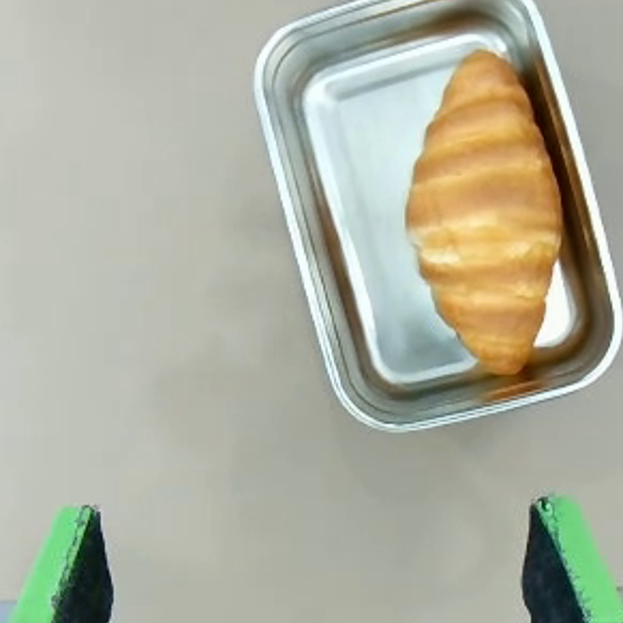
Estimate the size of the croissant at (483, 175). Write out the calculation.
Actual size ≈ 14.7 cm
Edge pixels: (483, 52), (483, 369)
Size in the image = 369 - 52 = 317 px
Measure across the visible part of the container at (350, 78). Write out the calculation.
Actual size ≈ 12.8 cm
Edge pixels: (294, 241), (585, 162)
Size in the image = √((585 - 294)² + (241 - 162)²) = 302 px
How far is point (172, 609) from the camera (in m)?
0.423
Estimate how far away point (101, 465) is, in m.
0.425
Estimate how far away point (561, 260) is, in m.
0.351
